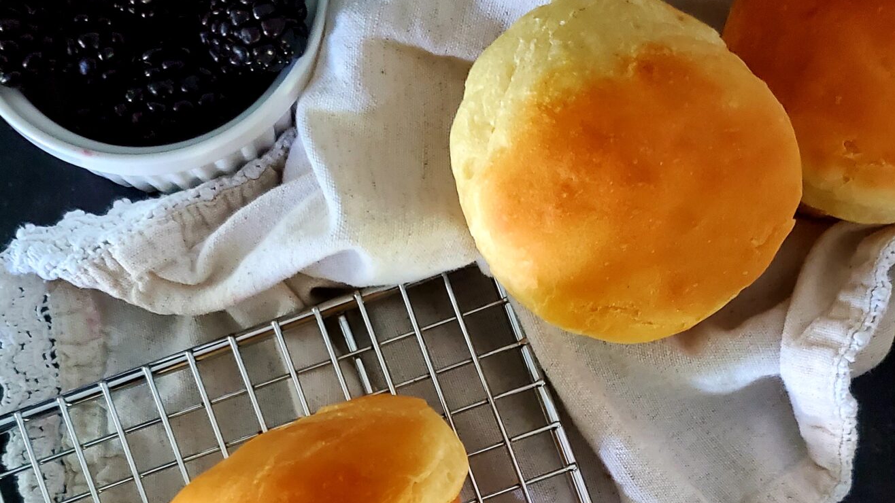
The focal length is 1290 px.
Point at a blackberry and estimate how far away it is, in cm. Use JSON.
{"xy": [258, 16], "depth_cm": 27.7}
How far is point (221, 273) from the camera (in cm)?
31.3
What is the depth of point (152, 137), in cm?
29.0
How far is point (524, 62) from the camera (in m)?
0.268
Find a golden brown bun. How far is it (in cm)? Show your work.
Pixel: (622, 167)
Endpoints: (504, 35), (734, 293)
Size in pixels = √((734 − 504)² + (293 − 35)²) = 346 px
Actual size ≈ 7.1 cm
Distance from the camera = focal length × actual size ÷ size in pixels = 1290 × 7.1 ÷ 346 = 26.5 cm
